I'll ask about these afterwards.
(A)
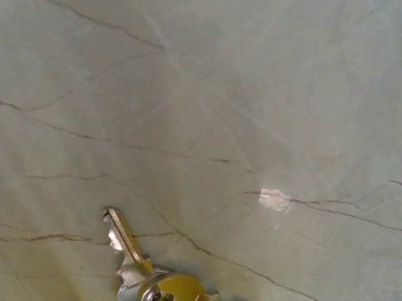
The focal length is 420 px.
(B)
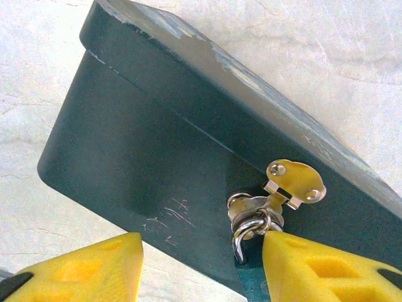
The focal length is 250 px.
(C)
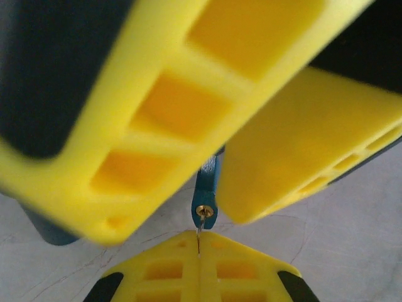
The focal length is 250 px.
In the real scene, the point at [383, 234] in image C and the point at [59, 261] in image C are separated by 223 mm, point to point.
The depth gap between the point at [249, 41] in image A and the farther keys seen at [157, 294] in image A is 22 mm.
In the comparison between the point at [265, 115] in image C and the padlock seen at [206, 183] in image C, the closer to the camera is the point at [265, 115] in image C.
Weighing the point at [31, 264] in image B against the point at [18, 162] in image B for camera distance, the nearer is the point at [18, 162] in image B.
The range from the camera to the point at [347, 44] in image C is 68 mm.
